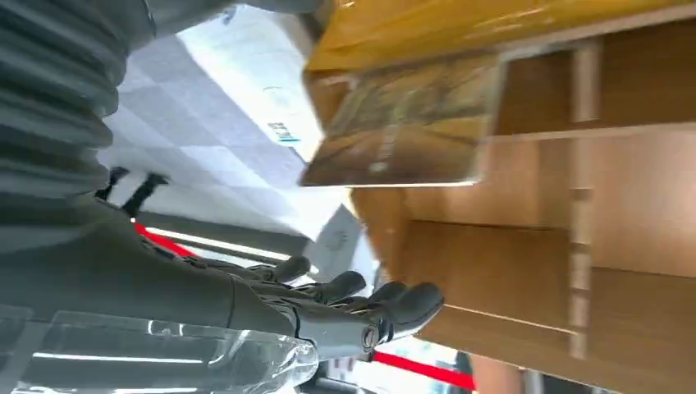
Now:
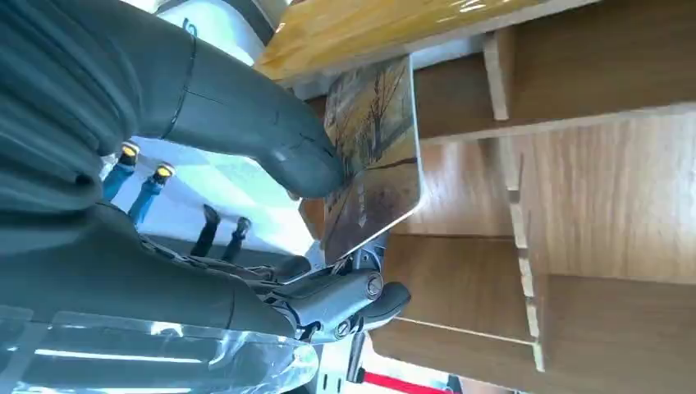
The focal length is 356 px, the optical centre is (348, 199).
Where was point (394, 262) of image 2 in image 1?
[433, 249]
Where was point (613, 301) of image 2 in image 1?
[654, 295]
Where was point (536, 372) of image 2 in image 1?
[574, 360]
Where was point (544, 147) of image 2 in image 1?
[599, 143]
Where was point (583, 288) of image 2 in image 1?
[624, 281]
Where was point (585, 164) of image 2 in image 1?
[640, 161]
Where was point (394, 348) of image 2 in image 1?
[430, 332]
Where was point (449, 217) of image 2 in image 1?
[491, 207]
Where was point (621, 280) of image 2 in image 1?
[663, 275]
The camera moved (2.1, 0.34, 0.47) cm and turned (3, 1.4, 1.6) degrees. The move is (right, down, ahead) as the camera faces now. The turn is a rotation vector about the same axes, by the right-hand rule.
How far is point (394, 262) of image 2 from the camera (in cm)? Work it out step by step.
Same point in image 1: (433, 249)
Lens distortion: small
Corrected for the turn = (433, 249) rotated by (-3, -1.4, -1.6) degrees = (426, 266)
Shift in x = 426 - 394 = 32 px
Pixels from centre = 426 - 348 = 78 px
Depth = (focal length · move right - pixels from centre · move ahead) / shift = (356 · 2.1 - 78 · 0.47) / 32 = (747.6 - 36.66) / 32 = 710.94 / 32 = 22.2 cm
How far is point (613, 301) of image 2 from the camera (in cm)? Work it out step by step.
Same point in image 1: (654, 295)
Lens distortion: small
Corrected for the turn = (654, 295) rotated by (-3, -1.4, -1.6) degrees = (646, 305)
Shift in x = 646 - 613 = 33 px
Pixels from centre = 646 - 348 = 298 px
Depth = (focal length · move right - pixels from centre · move ahead) / shift = (356 · 2.1 - 298 · 0.47) / 33 = (747.6 - 140.06) / 33 = 607.54 / 33 = 18.4 cm
